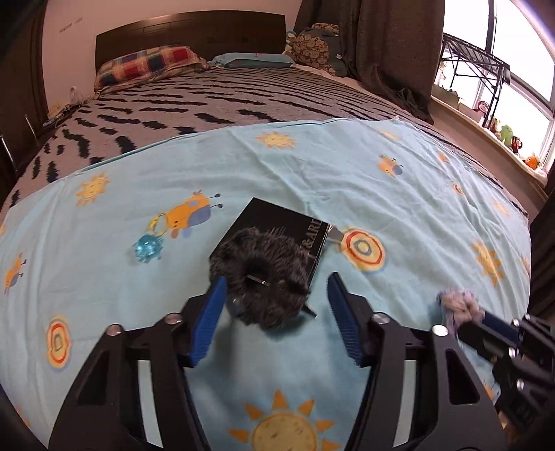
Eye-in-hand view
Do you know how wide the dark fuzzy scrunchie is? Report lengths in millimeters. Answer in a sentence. The span of the dark fuzzy scrunchie from edge to edge is 51 mm.
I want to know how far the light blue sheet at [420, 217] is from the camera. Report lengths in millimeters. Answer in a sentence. The light blue sheet at [420, 217] sits 215 mm from the camera.
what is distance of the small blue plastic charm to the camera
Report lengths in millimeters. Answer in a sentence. The z-distance from the camera to the small blue plastic charm is 164 mm.
